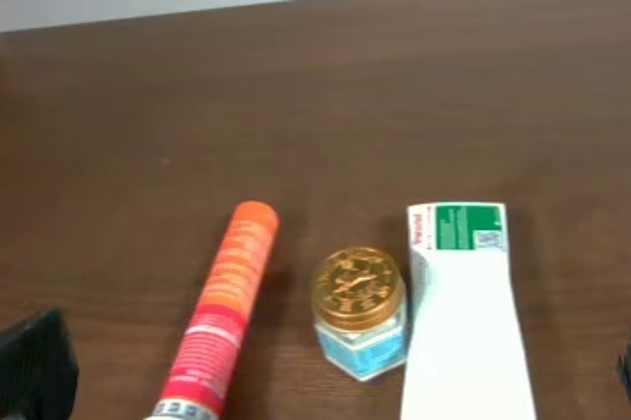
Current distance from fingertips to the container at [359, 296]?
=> 15.2cm
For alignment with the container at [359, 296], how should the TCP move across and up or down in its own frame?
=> 0.3cm right, 9.6cm down
